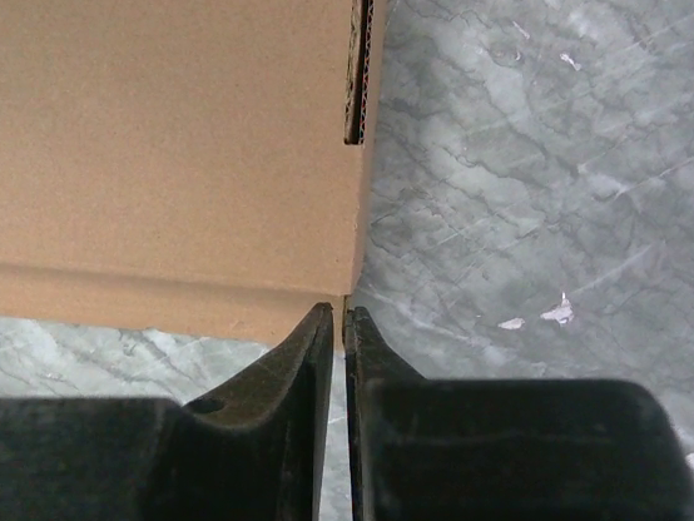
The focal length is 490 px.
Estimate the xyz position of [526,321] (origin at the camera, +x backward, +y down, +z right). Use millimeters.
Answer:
(-165, 20, 61)

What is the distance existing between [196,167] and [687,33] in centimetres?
14.3

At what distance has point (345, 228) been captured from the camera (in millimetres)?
129

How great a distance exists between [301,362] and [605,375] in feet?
0.396

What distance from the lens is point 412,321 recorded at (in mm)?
168

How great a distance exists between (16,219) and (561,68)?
0.529ft

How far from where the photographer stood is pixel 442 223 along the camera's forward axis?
15.8 centimetres

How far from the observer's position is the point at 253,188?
128mm

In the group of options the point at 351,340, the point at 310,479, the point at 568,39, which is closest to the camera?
the point at 310,479

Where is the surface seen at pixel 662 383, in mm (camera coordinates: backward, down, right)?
(-166, 43, 109)

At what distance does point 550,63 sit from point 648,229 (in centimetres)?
6.1

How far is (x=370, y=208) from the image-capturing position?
0.158 m

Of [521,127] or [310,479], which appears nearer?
[310,479]

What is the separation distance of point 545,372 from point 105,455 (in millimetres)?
163

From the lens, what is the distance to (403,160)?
154 mm

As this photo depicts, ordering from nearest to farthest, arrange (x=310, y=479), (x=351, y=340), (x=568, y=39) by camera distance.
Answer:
(x=310, y=479), (x=351, y=340), (x=568, y=39)

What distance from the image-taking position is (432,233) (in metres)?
0.159

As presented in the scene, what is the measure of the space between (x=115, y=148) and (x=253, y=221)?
0.133 feet

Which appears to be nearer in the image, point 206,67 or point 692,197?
point 206,67

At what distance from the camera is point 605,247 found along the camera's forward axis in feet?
0.510

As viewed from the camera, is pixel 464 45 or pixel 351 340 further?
pixel 464 45

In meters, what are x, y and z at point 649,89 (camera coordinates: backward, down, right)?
(-0.142, -0.051, 0.090)

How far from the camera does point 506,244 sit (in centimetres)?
15.8
